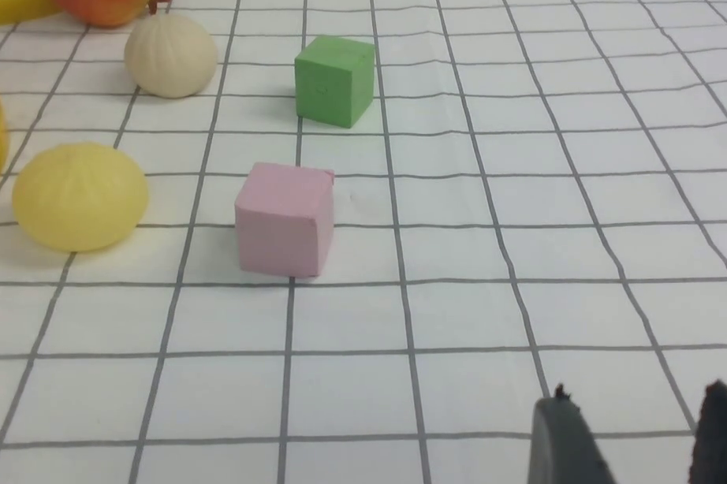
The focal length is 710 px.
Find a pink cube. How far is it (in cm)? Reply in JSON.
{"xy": [286, 196], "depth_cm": 29.1}
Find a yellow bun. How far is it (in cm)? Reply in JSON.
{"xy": [79, 196], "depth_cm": 29.3}
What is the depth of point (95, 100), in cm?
40.9
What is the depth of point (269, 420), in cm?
25.2
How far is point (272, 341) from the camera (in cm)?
28.0
